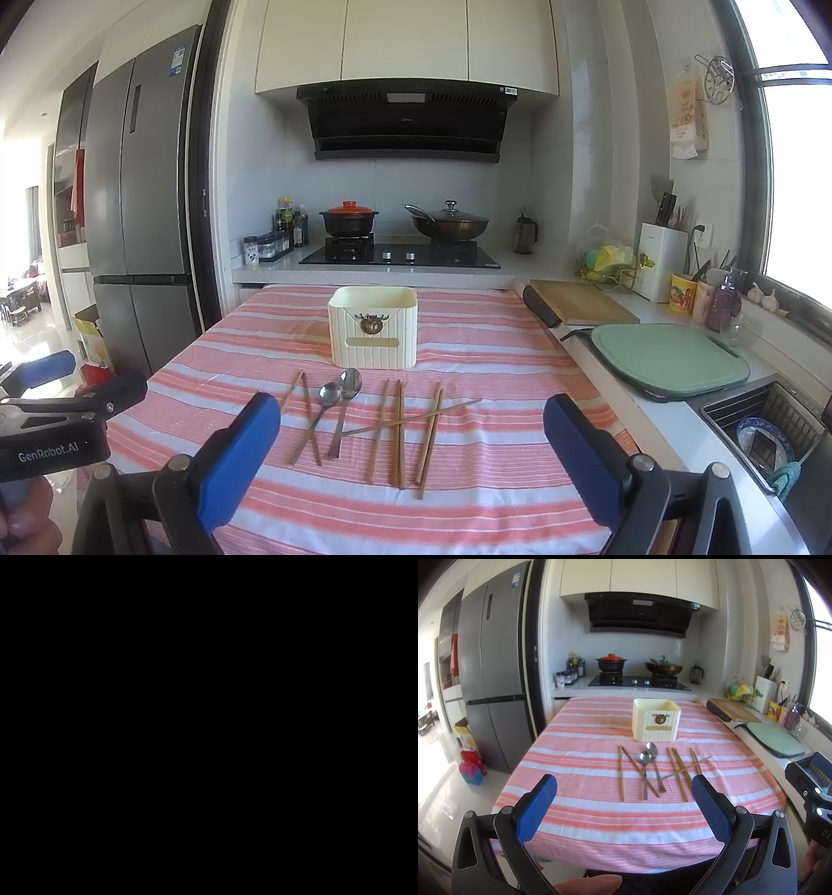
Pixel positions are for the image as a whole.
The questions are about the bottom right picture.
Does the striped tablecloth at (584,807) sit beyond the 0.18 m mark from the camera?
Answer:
Yep.
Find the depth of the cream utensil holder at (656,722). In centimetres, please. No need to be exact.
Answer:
54 cm.
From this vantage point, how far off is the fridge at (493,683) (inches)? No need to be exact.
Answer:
34 in.
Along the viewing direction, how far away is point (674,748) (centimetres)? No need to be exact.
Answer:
55 cm.
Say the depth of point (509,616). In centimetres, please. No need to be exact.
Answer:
65 cm.
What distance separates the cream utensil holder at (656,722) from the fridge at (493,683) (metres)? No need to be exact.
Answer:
1.19 m.
